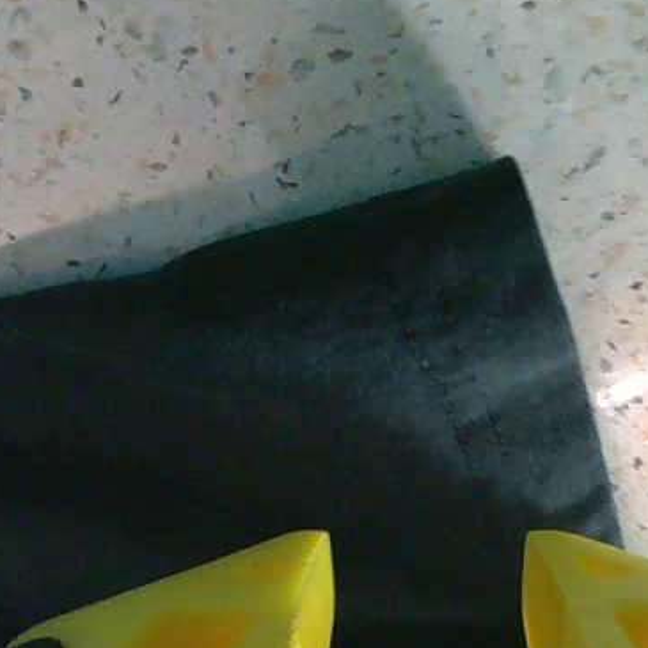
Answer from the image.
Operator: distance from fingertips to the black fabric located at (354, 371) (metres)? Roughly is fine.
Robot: 0.04
